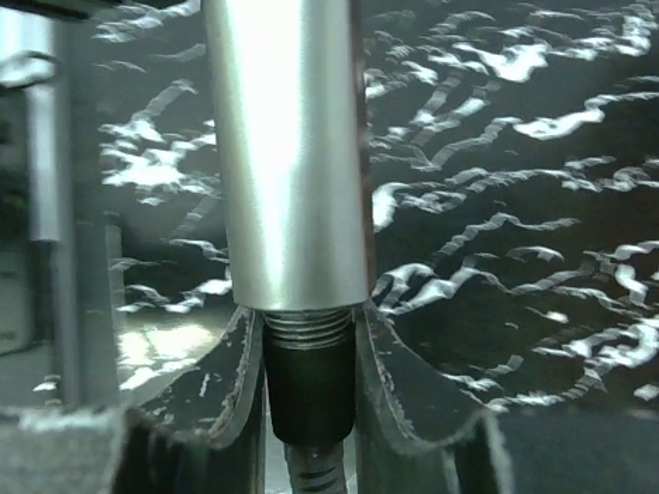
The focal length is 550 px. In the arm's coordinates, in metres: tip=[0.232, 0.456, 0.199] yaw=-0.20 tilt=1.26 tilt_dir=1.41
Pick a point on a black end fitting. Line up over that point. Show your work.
Black end fitting: pixel (307, 383)
Going straight down, the gripper lands at: (317, 307)
Error right in the image ≈ 0.002 m
Error up in the image ≈ -0.024 m
Image right, in the arm's axes = (cos(yaw), sin(yaw)) = (cos(-0.20), sin(-0.20)) = (0.980, -0.199)
Image up, in the arm's axes = (-sin(yaw), cos(yaw)) = (0.199, 0.980)
Move = error right × image right + error up × image up = 0.002 × (0.980, -0.199) + (-0.024) × (0.199, 0.980) = (-0.003, -0.024) m
Target = tip + move = (0.232, 0.456) + (-0.003, -0.024) = (0.229, 0.432) m
Distance to move = √((-0.003)² + (-0.024)²) = 0.024 m
Lined up to begin with (within 0.02 m)? 0.024 ≥ 0.02, so no
